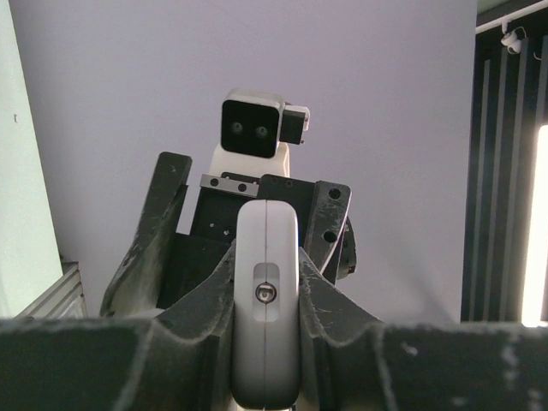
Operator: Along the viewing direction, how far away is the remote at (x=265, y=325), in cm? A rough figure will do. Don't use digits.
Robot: nine centimetres
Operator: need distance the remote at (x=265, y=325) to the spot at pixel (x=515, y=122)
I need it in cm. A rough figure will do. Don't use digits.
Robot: two hundred fifty-two centimetres
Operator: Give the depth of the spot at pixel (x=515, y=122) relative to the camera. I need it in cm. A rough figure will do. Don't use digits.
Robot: two hundred eleven centimetres
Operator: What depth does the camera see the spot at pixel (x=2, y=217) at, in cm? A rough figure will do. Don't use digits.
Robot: fifty-eight centimetres
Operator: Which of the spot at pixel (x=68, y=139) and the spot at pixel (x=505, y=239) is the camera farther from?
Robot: the spot at pixel (x=505, y=239)
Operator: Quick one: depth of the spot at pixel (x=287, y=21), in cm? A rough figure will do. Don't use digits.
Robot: seventy-six centimetres
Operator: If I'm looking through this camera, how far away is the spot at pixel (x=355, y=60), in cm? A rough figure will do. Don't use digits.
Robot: eighty centimetres
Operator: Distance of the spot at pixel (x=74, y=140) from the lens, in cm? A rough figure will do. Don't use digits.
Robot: seventy-six centimetres
